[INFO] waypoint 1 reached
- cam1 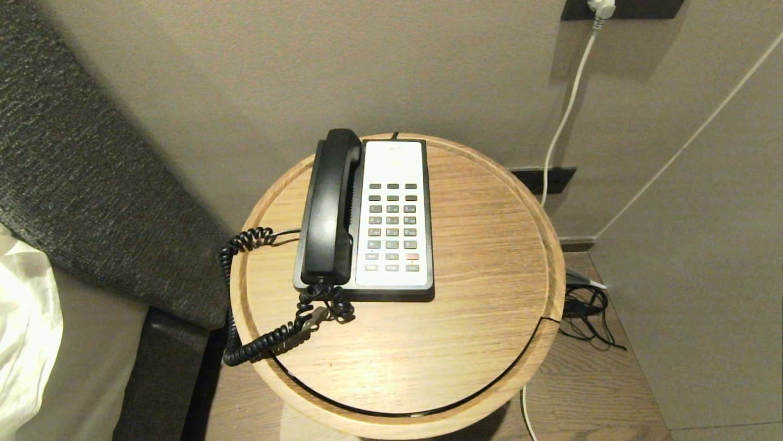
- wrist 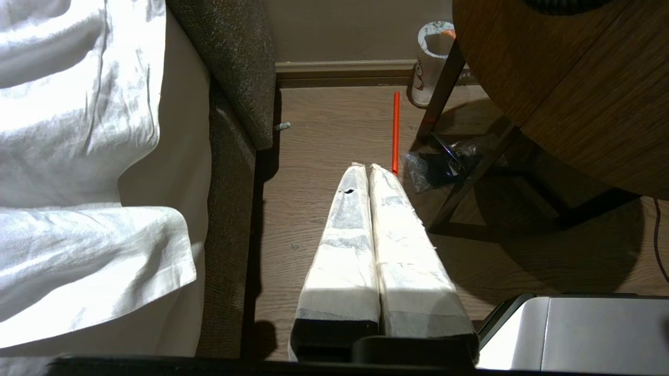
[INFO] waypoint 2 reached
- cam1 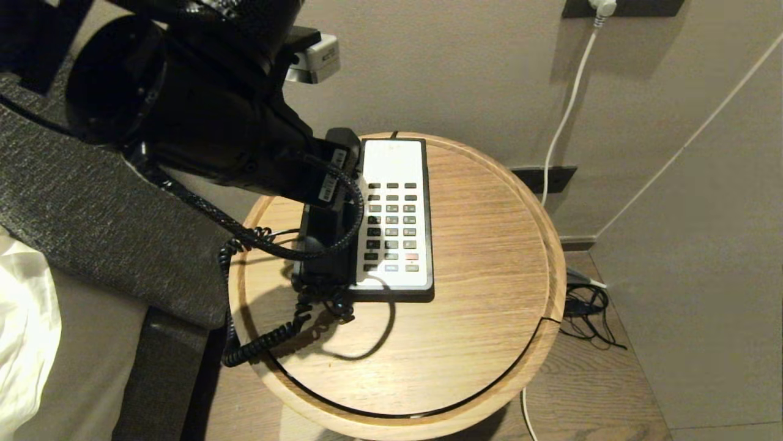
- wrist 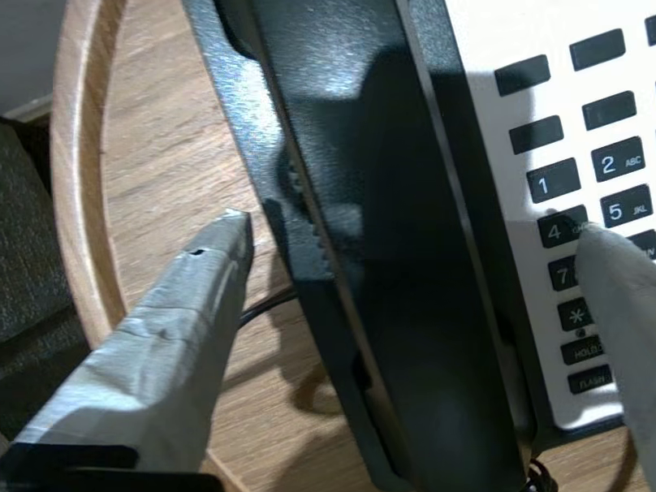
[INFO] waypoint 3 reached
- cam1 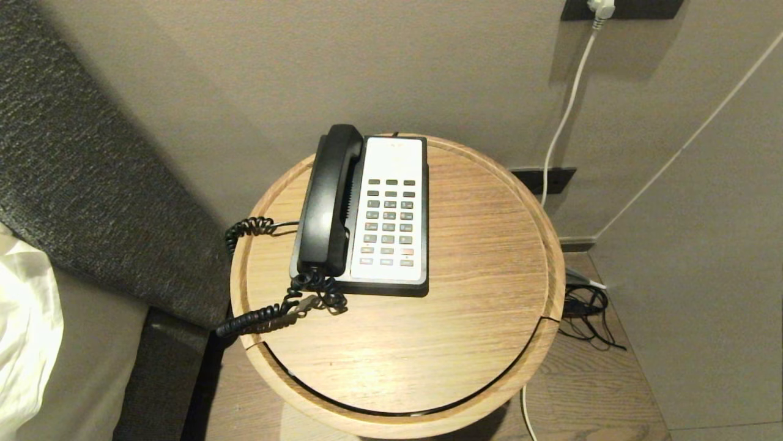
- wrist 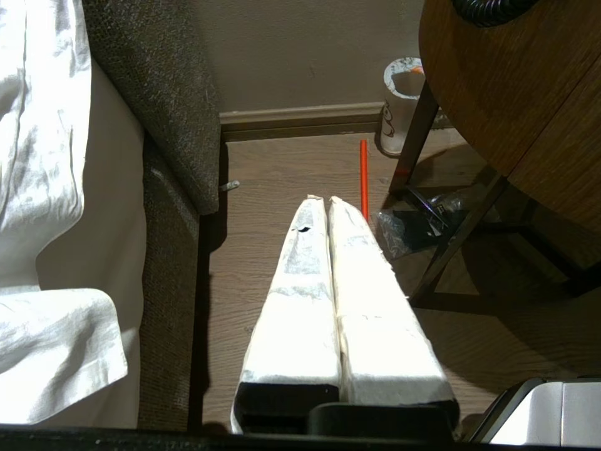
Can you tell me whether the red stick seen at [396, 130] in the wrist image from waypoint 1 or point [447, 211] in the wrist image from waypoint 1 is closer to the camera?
Point [447, 211] in the wrist image from waypoint 1 is in front.

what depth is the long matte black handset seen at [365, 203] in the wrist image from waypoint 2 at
The long matte black handset seen at [365, 203] in the wrist image from waypoint 2 sits about 128 mm away.

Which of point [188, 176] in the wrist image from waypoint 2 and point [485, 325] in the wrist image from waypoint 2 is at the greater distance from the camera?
I think point [188, 176] in the wrist image from waypoint 2.

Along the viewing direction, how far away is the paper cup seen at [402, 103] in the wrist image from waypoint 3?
Somewhere near 713 mm.

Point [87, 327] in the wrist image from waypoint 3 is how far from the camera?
204 mm or so.

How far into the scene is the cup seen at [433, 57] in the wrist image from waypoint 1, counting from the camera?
Roughly 678 mm.

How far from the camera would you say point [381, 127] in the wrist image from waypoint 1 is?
Roughly 832 mm from the viewpoint.

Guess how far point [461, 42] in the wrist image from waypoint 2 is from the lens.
Somewhere near 161 mm.

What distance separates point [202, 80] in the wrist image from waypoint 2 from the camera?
Looks like 203 mm.

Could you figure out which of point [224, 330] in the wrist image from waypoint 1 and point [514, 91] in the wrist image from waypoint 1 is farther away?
It's point [224, 330] in the wrist image from waypoint 1.

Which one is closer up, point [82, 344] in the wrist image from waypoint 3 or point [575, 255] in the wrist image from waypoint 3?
I'd say point [82, 344] in the wrist image from waypoint 3.

